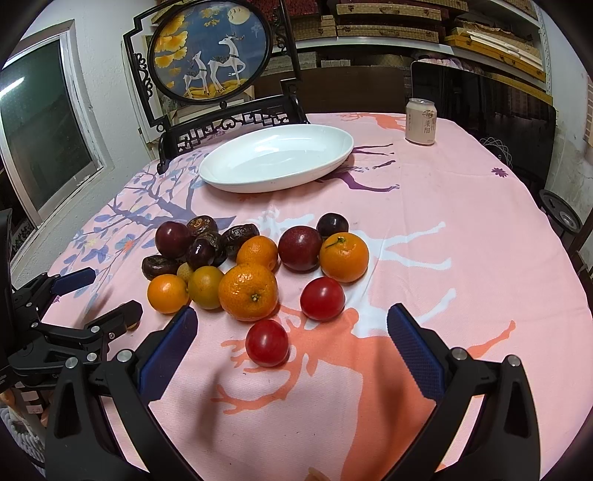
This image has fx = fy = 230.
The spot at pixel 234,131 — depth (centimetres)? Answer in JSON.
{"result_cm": 53.9}
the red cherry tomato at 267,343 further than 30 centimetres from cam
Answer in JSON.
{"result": false}
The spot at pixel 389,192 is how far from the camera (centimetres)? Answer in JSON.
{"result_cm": 26.6}
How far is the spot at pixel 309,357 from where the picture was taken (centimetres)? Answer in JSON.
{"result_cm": 14.2}
